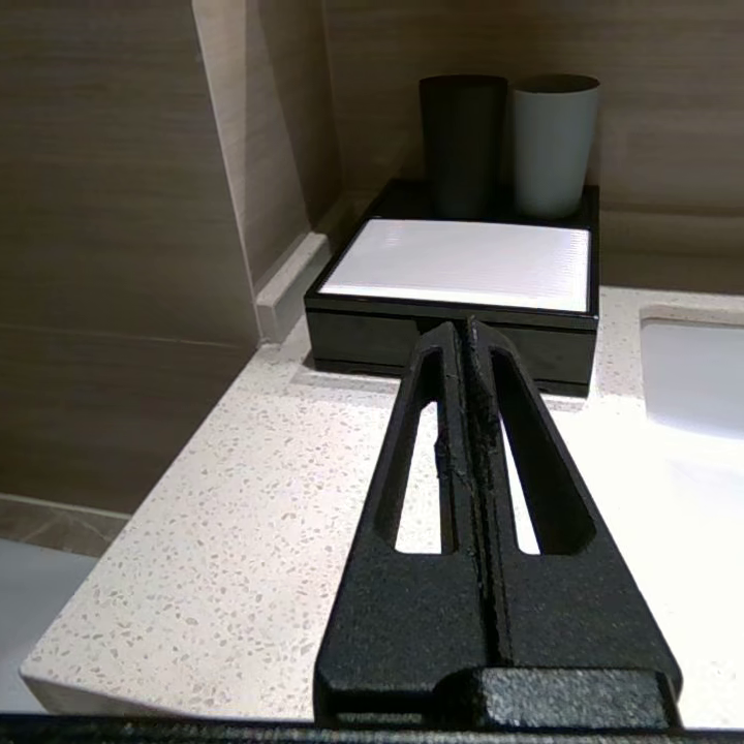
Fingers open to 10 cm. Is the grey cup located at (554, 110) too wide for them? Answer: No
Does the grey cup located at (554, 110) need to be pushed right or left to be horizontally centred in the photo? Answer: Left
Looking at the gripper camera image, is the dark cup located at (462, 99) wider than 5 cm? Answer: Yes
Where the dark cup located at (462, 99) currently is, that's where the grey cup located at (554, 110) should go; what's the move in the camera's left/right, up/down and forward/back directions? (Unit: cm) Answer: Left by 7.5 cm, up by 1.3 cm, forward by 1.1 cm
